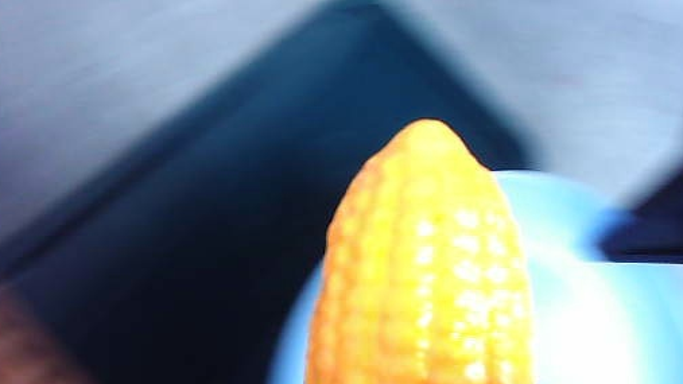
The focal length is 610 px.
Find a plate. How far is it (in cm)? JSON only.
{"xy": [625, 365], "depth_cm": 36.5}
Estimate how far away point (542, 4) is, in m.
0.438
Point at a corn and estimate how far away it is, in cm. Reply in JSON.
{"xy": [423, 379], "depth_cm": 8.6}
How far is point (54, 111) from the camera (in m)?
0.295
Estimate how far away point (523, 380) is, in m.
0.094
